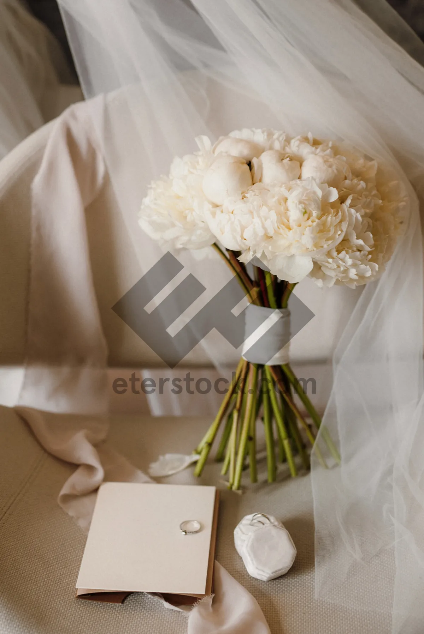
The width of the white satin ribbon wrap near [266, 335] is 0.049 m.
Of the two, the white peony bouquet and the white satin ribbon wrap near [266, 335], the farther is the white satin ribbon wrap.
A ruler laid along the white peony bouquet would read about 0.338 m.
In reality, the white peony bouquet is 0.240 m wide.
